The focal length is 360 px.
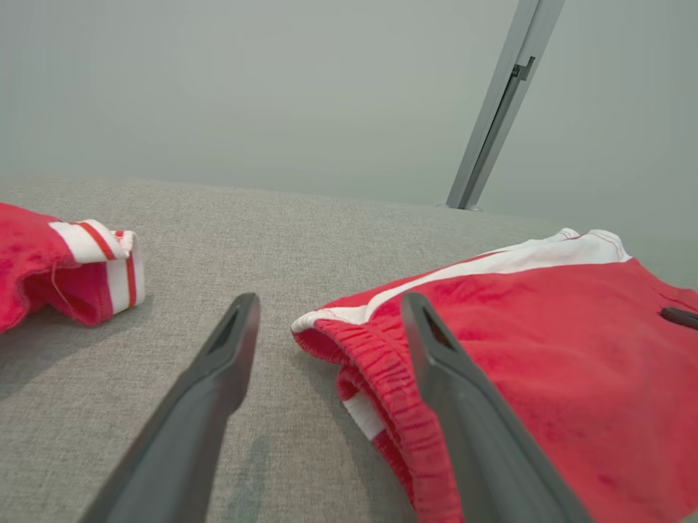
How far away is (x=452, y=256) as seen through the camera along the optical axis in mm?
287

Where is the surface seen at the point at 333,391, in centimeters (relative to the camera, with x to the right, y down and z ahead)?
(-0.7, 6.2, 16.8)

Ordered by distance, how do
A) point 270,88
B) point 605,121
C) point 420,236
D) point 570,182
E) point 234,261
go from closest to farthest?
point 234,261 < point 420,236 < point 270,88 < point 605,121 < point 570,182

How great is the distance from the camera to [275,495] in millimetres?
129

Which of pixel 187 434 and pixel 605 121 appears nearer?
pixel 187 434

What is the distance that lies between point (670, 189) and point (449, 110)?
504mm

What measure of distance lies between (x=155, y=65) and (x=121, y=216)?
0.37m

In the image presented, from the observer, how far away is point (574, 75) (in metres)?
0.58

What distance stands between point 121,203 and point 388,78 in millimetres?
438

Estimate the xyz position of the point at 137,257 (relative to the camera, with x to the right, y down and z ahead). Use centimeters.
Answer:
(-10.9, -0.2, 17.9)

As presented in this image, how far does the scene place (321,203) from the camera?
344 millimetres

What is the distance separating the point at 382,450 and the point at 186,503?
0.10 meters

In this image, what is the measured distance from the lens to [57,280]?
156mm

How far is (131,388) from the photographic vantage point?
0.15 metres

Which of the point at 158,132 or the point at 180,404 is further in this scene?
the point at 158,132

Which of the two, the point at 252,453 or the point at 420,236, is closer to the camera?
the point at 252,453

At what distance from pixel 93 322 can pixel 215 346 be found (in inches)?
5.12

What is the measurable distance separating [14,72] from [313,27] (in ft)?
1.47

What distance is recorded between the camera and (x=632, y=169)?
0.69 m

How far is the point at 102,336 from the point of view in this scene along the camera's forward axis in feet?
0.56

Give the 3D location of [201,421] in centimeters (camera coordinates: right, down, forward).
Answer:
(-2.8, 3.1, 6.5)

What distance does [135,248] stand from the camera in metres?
0.18

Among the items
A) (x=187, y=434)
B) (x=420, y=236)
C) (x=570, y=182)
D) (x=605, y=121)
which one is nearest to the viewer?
(x=187, y=434)
